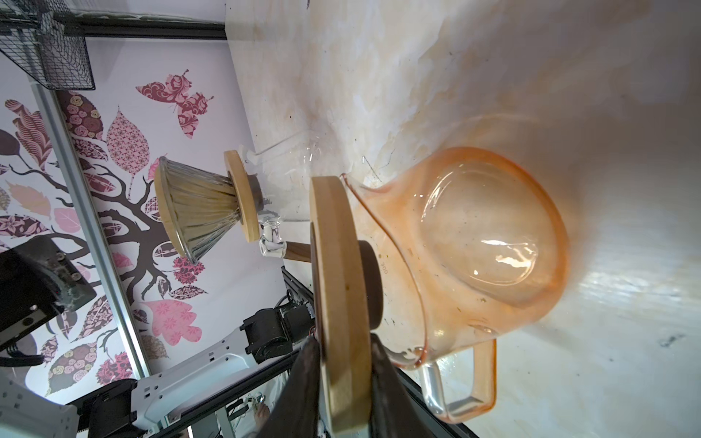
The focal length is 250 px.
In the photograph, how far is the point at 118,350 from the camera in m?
0.651

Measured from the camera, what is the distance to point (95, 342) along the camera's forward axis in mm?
629

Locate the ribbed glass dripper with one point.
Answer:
(194, 212)

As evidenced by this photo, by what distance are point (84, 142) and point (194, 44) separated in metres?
0.391

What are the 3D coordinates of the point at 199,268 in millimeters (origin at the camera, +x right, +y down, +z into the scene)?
(-432, 173, 752)

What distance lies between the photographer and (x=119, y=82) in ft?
2.187

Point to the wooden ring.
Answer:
(341, 303)

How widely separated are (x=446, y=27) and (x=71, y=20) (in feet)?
2.905

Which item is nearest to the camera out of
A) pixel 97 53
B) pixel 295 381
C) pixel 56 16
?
pixel 295 381

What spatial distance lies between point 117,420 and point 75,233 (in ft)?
1.547

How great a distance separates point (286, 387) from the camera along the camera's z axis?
0.068m

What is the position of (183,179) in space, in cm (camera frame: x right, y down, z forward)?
(-14.8, -2.5, 23.2)

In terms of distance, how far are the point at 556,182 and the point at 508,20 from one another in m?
0.076

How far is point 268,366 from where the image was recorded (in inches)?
32.50

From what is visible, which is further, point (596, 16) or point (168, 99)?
point (168, 99)

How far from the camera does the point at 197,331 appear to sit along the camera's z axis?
0.748m

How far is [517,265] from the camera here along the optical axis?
13.8 centimetres

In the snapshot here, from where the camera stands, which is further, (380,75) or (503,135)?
(380,75)

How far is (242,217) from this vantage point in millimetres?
257
